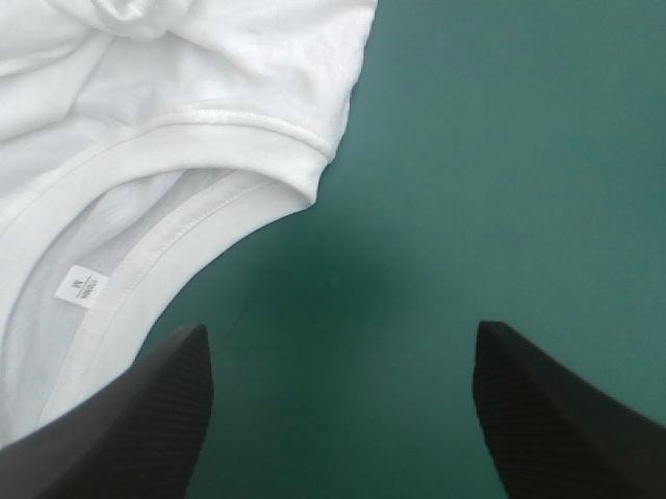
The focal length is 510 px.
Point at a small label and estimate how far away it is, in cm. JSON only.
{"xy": [82, 286], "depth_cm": 22.3}
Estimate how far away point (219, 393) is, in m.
0.228
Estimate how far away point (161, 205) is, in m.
0.224
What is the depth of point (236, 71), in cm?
22.2
